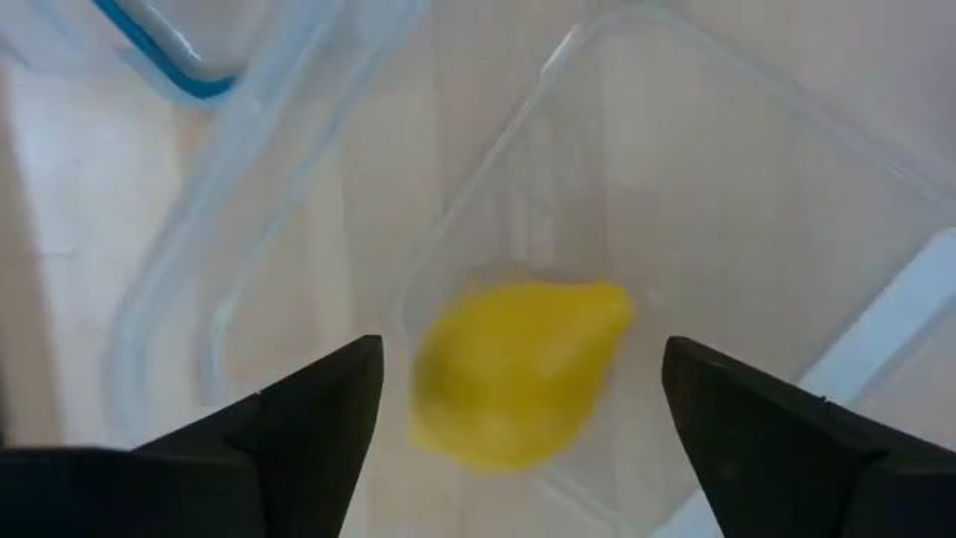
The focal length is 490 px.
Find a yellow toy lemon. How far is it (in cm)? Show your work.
Position in the image: (513, 360)
Opposite edges: (470, 465), (548, 283)
Span in pixels = sqrt((548 - 470)**2 + (465 - 283)**2) = 198 px
Real span ~ 5.3 cm
Depth = focal length * real span / span in pixels = 490 * 5.3 / 198 = 13.1 cm
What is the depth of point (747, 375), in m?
0.083
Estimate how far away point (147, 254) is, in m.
0.168
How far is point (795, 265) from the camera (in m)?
0.124
